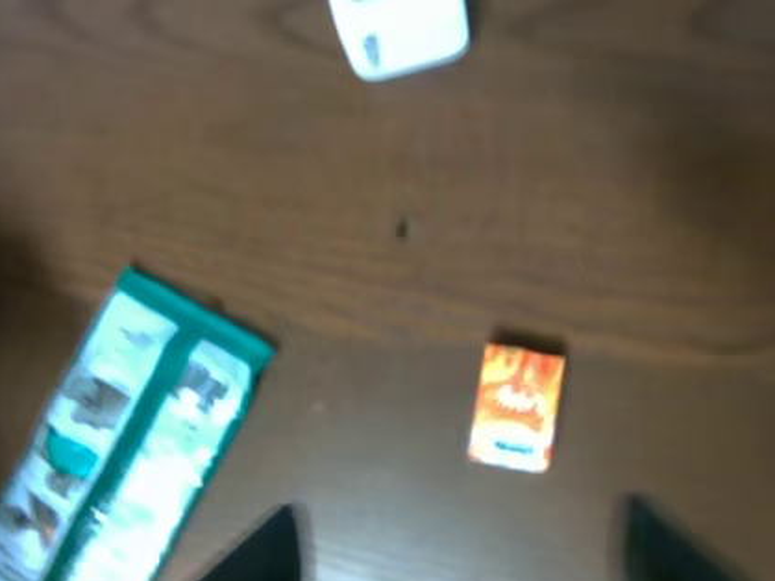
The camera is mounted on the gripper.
How far forward of the tool tip is the package at (148,406), along the tool axis?
Answer:
29.5 cm.
Which side would I find the package at (148,406) on relative to my fingers, left or right?
Answer:
Left.
